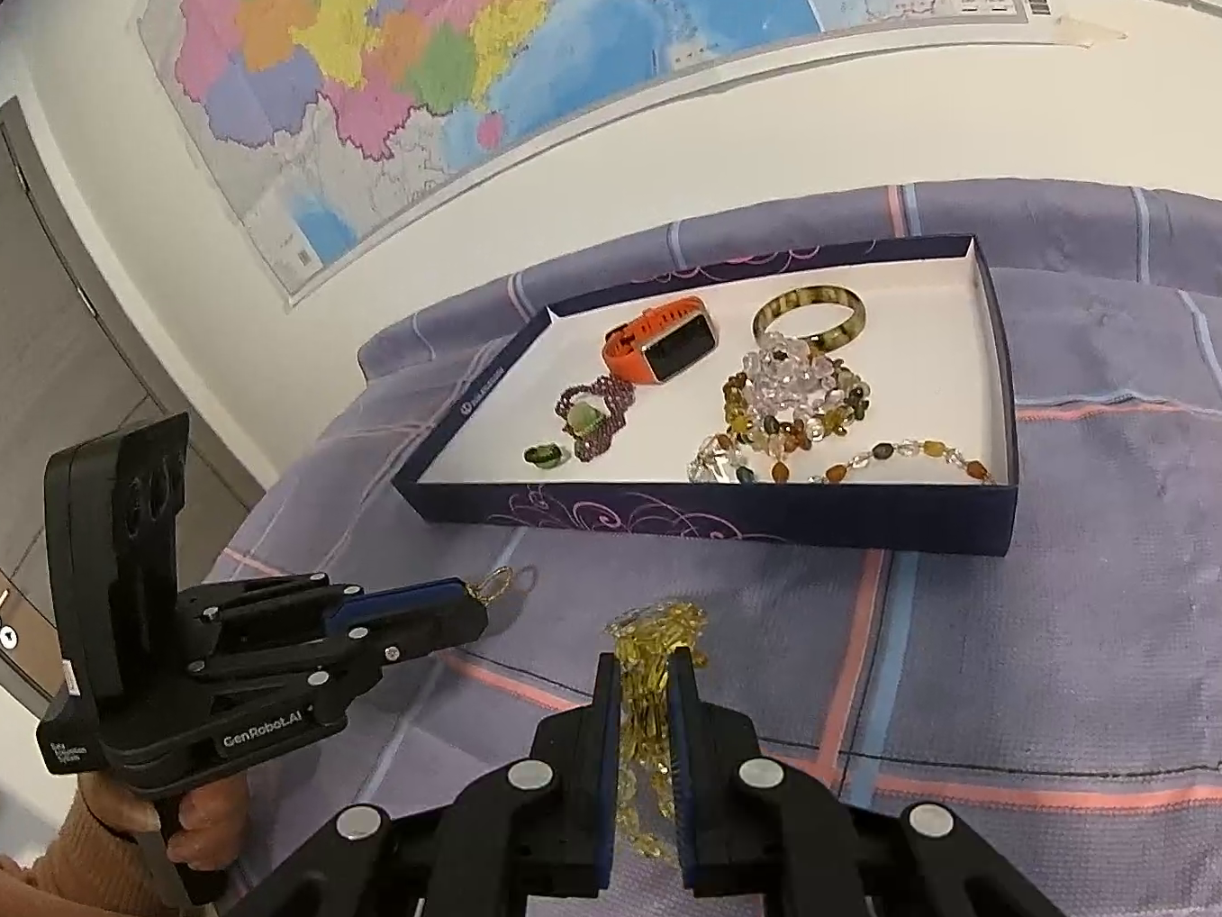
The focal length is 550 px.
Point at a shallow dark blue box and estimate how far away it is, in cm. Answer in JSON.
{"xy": [914, 517], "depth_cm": 15.1}
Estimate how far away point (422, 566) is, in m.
0.279
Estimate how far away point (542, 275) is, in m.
0.442
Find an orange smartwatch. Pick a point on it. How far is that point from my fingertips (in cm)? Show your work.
Where the fingertips would meet: at (643, 685), depth: about 12.9 cm
Orange smartwatch: at (674, 334), depth: about 27.7 cm
Ahead = object depth - fingertip depth = 27.7 - 12.9 = 14.8 cm
Right of the fingertips: about 1.7 cm
Down from the fingertips: about -14.1 cm
Straight-line distance = sqrt(ahead^2 + right^2 + down^2) = sqrt(14.8^2 + 1.7^2 + (-14.1)^2) = 20.5 cm
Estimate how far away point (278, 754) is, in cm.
12.7
